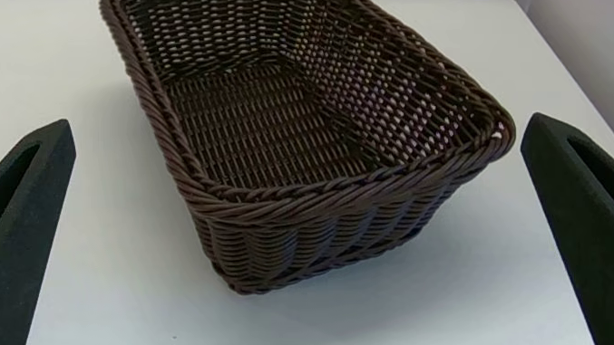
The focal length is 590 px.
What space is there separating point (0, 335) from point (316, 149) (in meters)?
0.372

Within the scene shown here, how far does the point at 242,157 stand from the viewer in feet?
1.427

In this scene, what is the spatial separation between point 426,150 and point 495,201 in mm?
73

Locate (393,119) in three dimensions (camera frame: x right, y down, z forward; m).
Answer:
(0.058, -0.038, 0.417)

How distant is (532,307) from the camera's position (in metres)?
0.354

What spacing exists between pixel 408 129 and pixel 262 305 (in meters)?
0.154

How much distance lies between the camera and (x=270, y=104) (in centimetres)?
49.1

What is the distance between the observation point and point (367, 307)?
13.57 inches

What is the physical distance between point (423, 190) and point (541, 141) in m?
0.190

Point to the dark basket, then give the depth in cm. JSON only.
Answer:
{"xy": [287, 110], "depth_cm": 48.5}

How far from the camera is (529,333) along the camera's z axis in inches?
13.36

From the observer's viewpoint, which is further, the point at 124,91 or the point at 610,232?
the point at 124,91

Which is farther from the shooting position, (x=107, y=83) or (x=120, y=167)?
(x=107, y=83)

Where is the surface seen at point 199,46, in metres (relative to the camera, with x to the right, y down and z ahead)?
(-0.098, -0.113, 0.517)

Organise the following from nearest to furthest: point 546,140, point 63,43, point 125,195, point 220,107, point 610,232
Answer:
point 610,232 → point 546,140 → point 125,195 → point 220,107 → point 63,43

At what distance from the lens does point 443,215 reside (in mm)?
408

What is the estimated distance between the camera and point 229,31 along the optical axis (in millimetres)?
525

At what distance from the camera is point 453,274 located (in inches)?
14.53
